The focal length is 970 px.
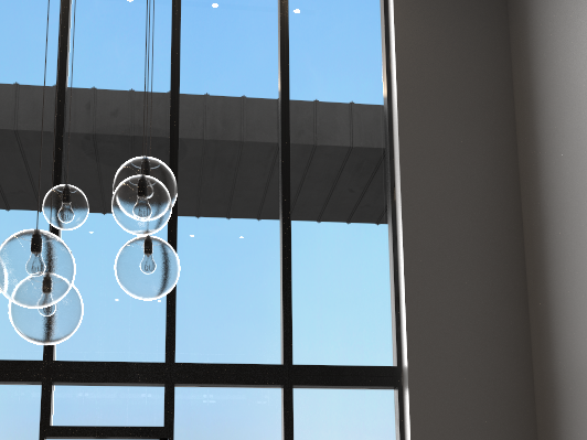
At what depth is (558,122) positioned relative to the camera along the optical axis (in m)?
6.91

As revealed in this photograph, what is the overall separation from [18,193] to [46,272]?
466cm

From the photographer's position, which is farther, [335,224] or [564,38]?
[335,224]

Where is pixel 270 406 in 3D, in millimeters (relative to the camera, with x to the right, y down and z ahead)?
(-167, 1365, 6979)

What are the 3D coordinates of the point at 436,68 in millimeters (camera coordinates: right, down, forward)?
(1131, -1179, 7840)

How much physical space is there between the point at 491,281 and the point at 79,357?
3102 mm

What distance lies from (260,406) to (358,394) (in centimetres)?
74

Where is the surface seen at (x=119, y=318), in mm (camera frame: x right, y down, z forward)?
(-1275, 722, 7065)

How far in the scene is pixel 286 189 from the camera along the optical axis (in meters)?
7.48

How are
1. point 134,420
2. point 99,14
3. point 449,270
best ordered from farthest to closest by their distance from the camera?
point 99,14 → point 449,270 → point 134,420

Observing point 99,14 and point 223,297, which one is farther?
point 99,14

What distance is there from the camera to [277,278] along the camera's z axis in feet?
24.1

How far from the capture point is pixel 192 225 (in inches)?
291

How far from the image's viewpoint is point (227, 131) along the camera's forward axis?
7.70 m

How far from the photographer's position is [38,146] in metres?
7.45

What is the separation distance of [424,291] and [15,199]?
3.11m

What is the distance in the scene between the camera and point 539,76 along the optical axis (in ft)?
24.1

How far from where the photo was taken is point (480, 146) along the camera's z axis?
765cm

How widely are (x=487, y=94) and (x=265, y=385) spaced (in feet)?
9.61

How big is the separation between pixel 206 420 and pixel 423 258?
6.60 ft

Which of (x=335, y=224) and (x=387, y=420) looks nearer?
(x=387, y=420)

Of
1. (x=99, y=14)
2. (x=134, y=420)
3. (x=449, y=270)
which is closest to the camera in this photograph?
(x=134, y=420)

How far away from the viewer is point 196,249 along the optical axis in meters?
7.33
